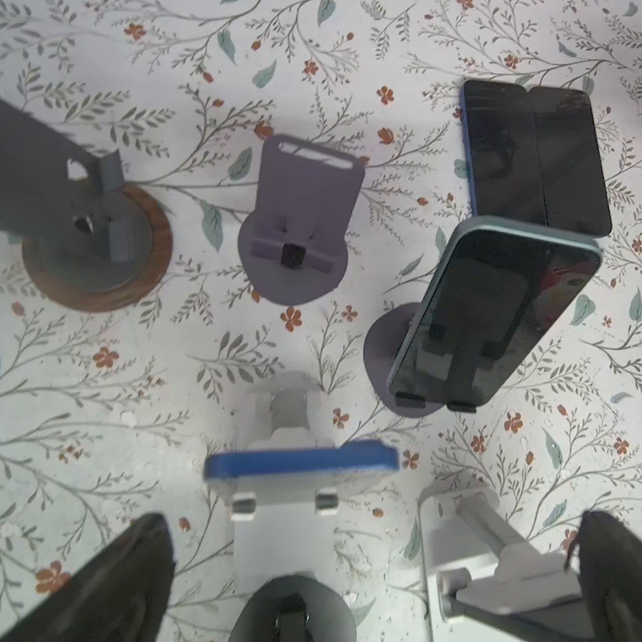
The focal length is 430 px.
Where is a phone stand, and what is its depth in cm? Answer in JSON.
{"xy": [290, 241], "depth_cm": 29.3}
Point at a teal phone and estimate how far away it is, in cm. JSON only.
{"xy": [514, 271], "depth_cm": 20.2}
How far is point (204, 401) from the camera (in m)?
0.31
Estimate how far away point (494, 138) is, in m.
0.41
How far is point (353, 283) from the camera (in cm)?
35.3
